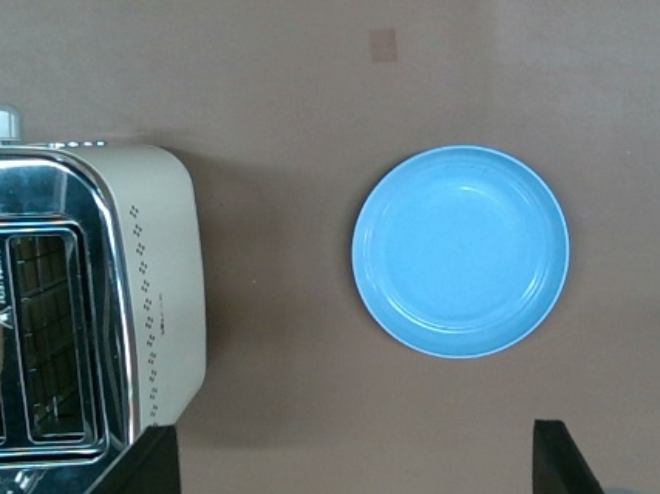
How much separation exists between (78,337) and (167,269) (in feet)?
0.263

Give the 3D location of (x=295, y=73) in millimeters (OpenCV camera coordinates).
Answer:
(-30, -157, 538)

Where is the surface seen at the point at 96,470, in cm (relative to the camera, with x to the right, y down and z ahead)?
(-15.5, 14.9, 42.9)

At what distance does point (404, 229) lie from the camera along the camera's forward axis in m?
0.549

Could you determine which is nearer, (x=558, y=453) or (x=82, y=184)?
(x=558, y=453)

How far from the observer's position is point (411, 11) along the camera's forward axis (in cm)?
51.9

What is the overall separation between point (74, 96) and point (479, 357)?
439 millimetres

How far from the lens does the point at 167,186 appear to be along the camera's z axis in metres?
0.491

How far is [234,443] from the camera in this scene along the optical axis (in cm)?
61.2

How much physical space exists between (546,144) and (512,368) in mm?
219

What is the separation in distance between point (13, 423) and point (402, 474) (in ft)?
1.150

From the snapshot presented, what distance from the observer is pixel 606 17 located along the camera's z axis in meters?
0.505

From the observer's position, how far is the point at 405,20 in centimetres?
52.1

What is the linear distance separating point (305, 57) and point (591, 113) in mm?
267

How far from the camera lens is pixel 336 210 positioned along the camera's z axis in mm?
559

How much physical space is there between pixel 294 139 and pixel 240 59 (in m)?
0.086

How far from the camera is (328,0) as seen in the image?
1.716 ft

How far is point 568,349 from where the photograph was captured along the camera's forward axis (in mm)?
567

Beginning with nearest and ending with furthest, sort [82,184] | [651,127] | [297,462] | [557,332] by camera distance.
[82,184] < [651,127] < [557,332] < [297,462]

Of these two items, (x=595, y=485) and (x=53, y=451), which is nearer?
(x=595, y=485)

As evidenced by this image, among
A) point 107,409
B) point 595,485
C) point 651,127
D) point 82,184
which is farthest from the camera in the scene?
point 651,127

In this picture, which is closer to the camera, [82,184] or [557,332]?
[82,184]

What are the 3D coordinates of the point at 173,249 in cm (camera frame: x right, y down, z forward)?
(-12.1, 0.1, 48.7)
